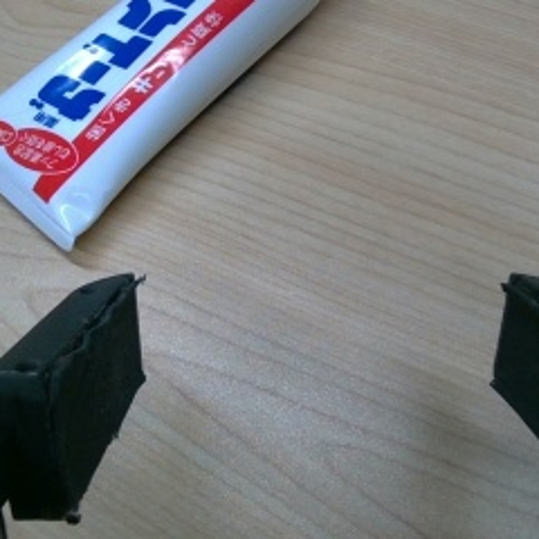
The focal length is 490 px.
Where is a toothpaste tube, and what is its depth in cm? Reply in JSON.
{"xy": [64, 140], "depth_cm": 13.8}
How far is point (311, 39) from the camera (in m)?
0.18
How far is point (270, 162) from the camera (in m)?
0.16
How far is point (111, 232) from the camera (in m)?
0.14
